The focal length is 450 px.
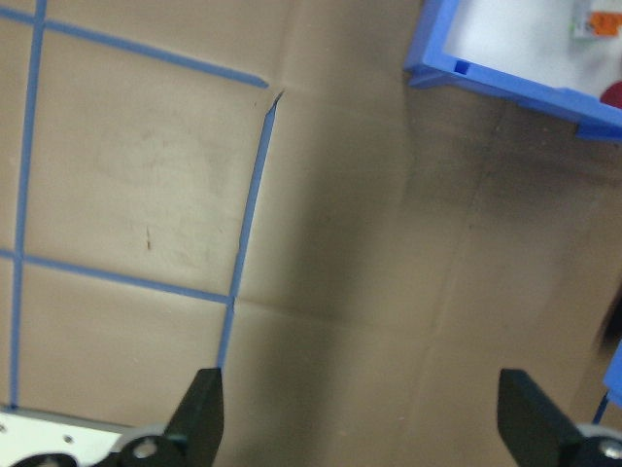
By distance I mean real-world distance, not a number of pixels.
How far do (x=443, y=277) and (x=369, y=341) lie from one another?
0.381ft

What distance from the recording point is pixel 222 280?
0.517 meters

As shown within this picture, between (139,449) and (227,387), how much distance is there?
1.566 feet

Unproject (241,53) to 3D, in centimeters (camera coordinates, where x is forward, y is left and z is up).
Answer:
(45.8, 7.5, 18.3)

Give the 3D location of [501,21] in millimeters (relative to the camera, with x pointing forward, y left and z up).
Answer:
(451, -188, 213)

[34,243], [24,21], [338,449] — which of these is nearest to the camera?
[24,21]

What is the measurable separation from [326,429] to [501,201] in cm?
34.9

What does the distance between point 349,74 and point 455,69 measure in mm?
147

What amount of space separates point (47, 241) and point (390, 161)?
0.391 meters

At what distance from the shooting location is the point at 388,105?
1.554 ft

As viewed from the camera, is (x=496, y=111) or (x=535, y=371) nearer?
(x=496, y=111)

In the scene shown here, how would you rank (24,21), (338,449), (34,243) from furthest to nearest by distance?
(338,449)
(34,243)
(24,21)

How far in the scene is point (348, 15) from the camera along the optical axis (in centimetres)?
45.1

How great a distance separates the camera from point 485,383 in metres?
0.558

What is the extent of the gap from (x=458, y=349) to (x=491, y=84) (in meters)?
0.328

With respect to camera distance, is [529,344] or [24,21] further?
[529,344]

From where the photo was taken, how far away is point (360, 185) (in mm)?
493

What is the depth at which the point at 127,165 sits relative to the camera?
1.585 ft

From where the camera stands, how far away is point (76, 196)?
49.0 cm

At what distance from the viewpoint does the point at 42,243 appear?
502 mm

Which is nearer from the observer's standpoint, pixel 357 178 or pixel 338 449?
pixel 357 178

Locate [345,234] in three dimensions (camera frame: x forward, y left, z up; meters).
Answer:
(0.507, -0.034, -0.001)

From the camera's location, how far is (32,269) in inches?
20.04
